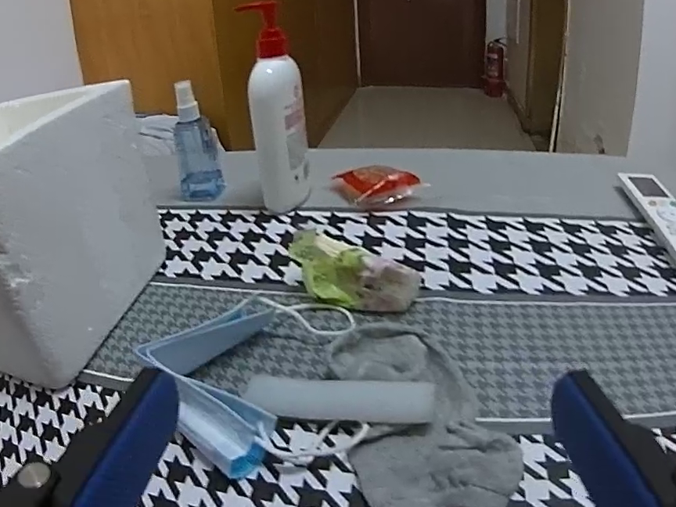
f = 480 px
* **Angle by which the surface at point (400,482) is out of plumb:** 85°
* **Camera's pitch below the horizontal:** 33°
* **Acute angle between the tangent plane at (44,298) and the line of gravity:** 2°
